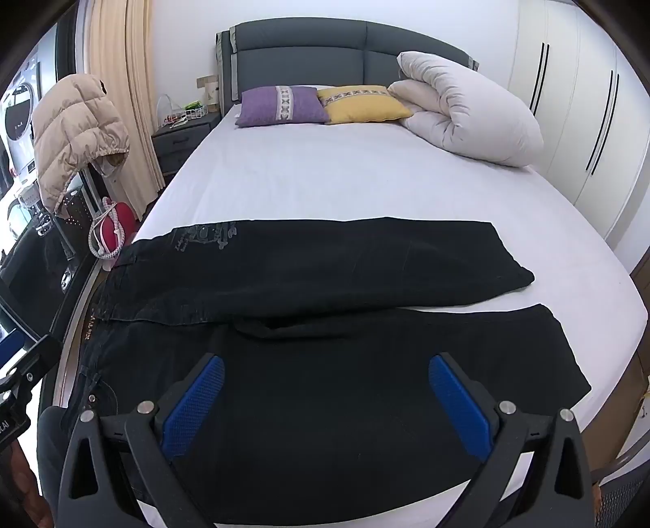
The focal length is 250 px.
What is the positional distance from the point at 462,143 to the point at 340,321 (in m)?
0.848

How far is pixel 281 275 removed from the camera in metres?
0.306

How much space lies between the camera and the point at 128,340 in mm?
217

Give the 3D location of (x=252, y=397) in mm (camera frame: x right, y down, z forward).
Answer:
(-66, 103, 202)

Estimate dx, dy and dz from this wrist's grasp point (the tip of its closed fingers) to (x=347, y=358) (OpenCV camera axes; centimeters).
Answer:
(1.9, 3.7, 10.5)

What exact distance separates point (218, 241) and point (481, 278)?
39.0 cm

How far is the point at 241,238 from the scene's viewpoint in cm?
35.3

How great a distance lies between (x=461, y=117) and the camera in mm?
645

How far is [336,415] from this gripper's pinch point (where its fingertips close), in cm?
10.5

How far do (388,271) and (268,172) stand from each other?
1.270 feet

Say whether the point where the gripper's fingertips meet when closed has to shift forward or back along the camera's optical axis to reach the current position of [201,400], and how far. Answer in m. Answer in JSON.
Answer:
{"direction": "back", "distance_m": 0.041}

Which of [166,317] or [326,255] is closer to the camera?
[166,317]

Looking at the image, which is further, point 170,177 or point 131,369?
point 170,177

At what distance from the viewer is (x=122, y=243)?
929mm

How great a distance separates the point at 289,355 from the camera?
0.231 m

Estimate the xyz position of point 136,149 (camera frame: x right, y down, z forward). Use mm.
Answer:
(-1107, -767, 1000)

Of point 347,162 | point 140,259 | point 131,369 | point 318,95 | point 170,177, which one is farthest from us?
point 170,177

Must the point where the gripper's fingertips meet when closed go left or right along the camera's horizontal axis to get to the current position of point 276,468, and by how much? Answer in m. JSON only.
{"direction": "left", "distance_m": 0.042}

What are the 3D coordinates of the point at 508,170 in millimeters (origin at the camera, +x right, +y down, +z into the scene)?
(738, -450, 756)

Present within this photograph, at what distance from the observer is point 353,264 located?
323 mm

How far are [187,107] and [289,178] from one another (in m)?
1.463

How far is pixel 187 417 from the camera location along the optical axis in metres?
0.074

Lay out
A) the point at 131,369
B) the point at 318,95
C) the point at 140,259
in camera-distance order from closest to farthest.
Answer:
1. the point at 131,369
2. the point at 140,259
3. the point at 318,95

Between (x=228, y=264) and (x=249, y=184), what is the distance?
0.857 ft

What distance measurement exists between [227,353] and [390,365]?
0.523 feet

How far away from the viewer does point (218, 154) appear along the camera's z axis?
62.6 cm

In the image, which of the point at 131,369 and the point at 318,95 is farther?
the point at 318,95
